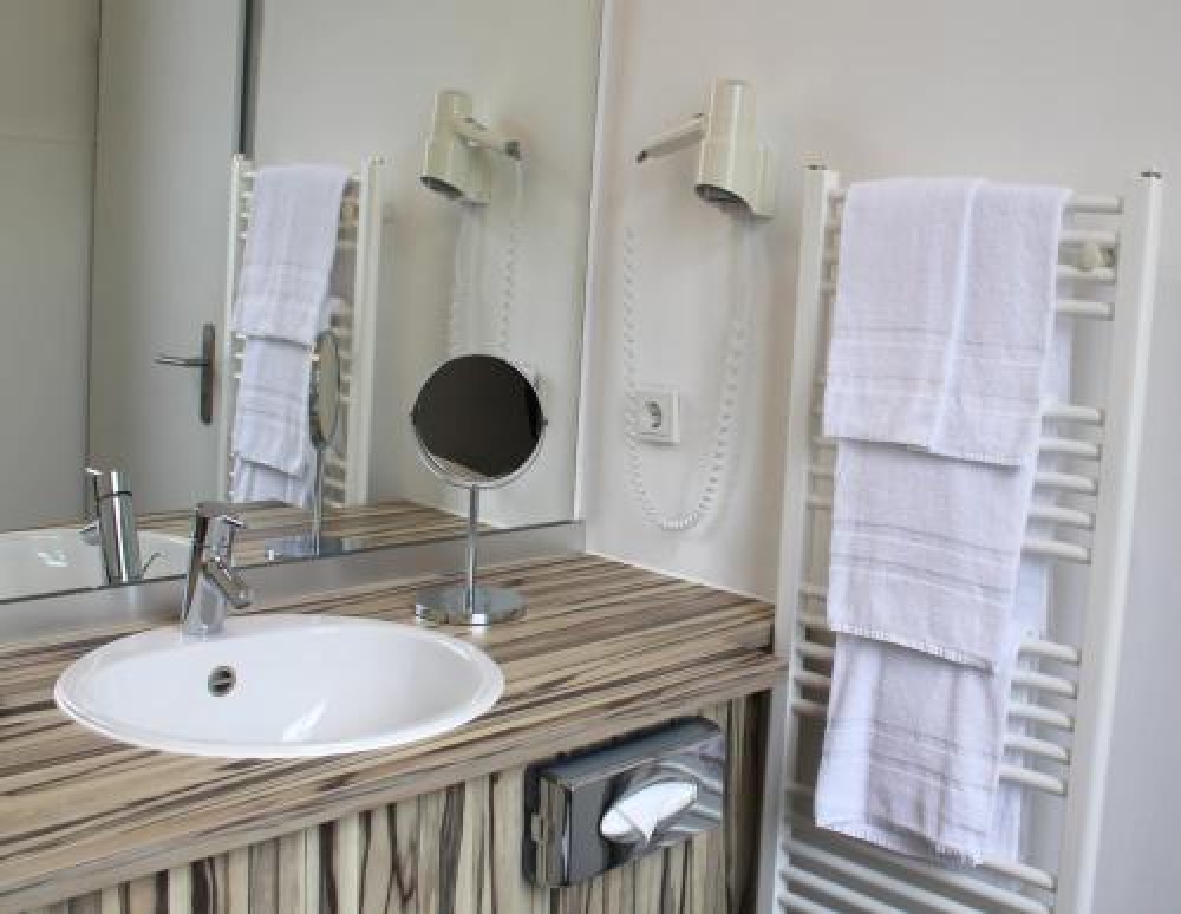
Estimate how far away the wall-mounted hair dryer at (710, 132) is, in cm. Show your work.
Edge pixels: (635, 157), (770, 157)
True size ~ 19.5 cm
Apparent size = 770 - 635 = 135 px
Focal length ~ 1190 px
Distance = focal length * true size / apparent size = 1190 * 19.5 / 135 = 171.9 cm
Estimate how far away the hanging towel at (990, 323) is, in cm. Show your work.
Edge pixels: (1027, 185), (981, 463)
True size ~ 34.0 cm
Apparent size = sqrt((1027 - 981)**2 + (463 - 185)**2) = 282 px
Distance = focal length * true size / apparent size = 1190 * 34.0 / 282 = 143.5 cm
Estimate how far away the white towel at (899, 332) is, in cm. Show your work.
Edge pixels: (911, 178), (885, 443)
True size ~ 34.0 cm
Apparent size = sqrt((911 - 885)**2 + (443 - 178)**2) = 266 px
Distance = focal length * true size / apparent size = 1190 * 34.0 / 266 = 152.1 cm
